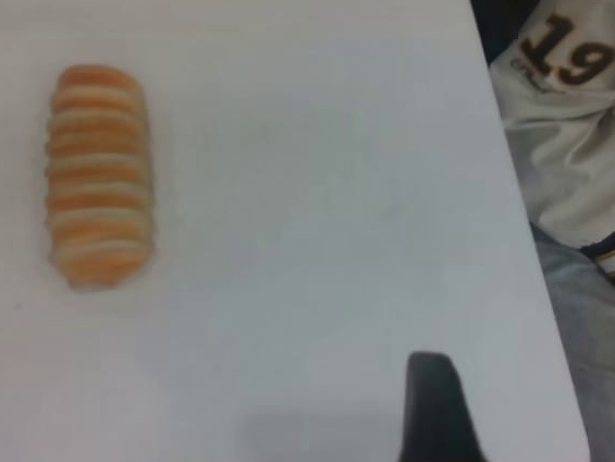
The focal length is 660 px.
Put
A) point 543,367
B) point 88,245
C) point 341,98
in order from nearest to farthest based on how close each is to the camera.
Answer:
point 88,245 → point 543,367 → point 341,98

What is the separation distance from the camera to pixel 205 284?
0.44 metres

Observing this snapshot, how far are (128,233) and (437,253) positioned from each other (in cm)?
21.5

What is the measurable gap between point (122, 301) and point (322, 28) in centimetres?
25.8

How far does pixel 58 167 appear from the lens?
0.41 m

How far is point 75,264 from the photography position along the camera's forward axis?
0.39 meters

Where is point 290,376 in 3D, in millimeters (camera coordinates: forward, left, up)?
(428, 11, -94)

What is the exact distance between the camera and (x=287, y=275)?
44.9cm

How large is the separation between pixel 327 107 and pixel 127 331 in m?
0.22

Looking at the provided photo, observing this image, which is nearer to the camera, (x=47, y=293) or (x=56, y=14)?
(x=47, y=293)

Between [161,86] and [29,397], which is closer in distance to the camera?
[29,397]

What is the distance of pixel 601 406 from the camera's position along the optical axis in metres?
0.63

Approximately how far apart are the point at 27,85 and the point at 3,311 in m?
0.16

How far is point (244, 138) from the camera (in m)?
0.48

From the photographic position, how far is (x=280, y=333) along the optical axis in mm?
436

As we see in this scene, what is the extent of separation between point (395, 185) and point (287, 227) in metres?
0.09

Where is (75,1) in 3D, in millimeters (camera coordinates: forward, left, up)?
(486, 169, 167)

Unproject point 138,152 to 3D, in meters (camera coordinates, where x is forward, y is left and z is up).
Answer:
(0.421, 0.107, 0.050)

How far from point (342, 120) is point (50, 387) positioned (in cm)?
27.0

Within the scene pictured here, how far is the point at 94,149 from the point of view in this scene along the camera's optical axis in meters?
0.41

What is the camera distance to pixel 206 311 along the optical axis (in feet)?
1.42

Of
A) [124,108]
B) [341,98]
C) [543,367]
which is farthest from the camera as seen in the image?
[341,98]
